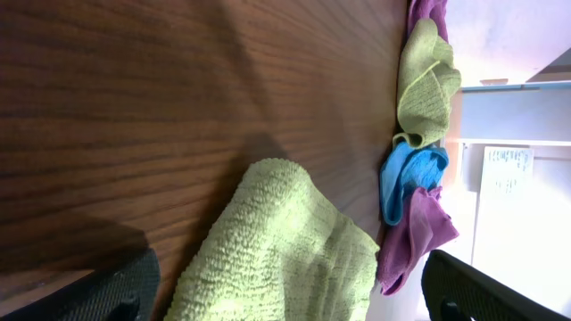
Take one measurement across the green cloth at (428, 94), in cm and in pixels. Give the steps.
Real span ≈ 17.2 cm
Edges: (424, 146), (434, 23)
Span in the image = sqrt((434 - 424)^2 + (146 - 23)^2) = 123 px
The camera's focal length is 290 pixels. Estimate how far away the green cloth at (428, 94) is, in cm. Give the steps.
Distance = focal length * real span / span in the image = 290 * 17.2 / 123 = 40.6 cm
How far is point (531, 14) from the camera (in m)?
0.68
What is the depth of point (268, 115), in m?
0.15
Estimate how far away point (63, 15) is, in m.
0.07
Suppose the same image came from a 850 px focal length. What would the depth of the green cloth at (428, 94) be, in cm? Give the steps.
Distance = focal length * real span / span in the image = 850 * 17.2 / 123 = 118.9 cm
